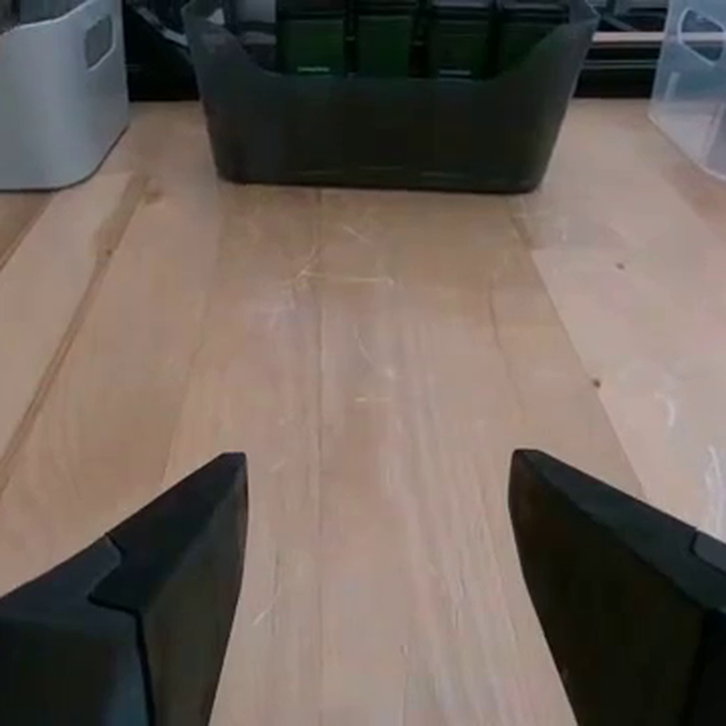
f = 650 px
[request] distance camera the dark tray seen at x=452, y=134
Round it. Reply in plain English.
[reply] Somewhere near 32 centimeters.
[request] Quick one: lateral offset from the jaws to the dark tray seen at x=452, y=134? Round it. Reply in plain English.
[reply] Roughly 6 centimeters to the right for the dark tray seen at x=452, y=134.
[request] you need to point at the dark tray seen at x=452, y=134 - up or down in your camera picture? Reply in plain English.
[reply] Camera frame says up.
